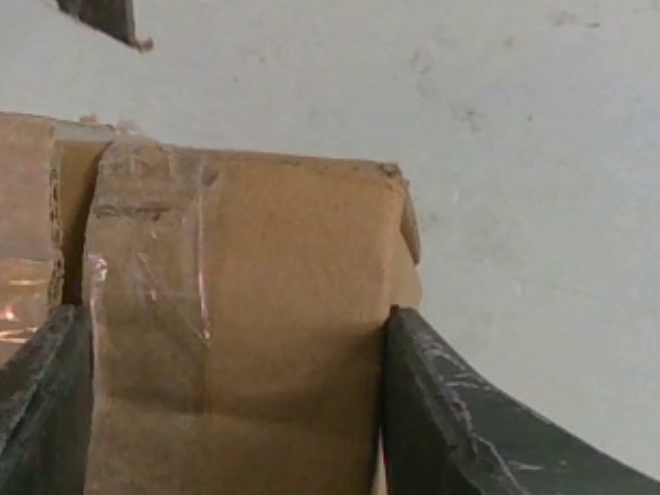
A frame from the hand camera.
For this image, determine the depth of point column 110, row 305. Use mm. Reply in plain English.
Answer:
The range from the camera to point column 110, row 305 is 141 mm.
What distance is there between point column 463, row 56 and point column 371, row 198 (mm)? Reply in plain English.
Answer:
The distance separating point column 463, row 56 and point column 371, row 198 is roughly 160 mm.
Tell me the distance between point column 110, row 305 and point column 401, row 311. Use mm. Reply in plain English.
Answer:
A string stretched from point column 110, row 305 to point column 401, row 311 would measure 45 mm.
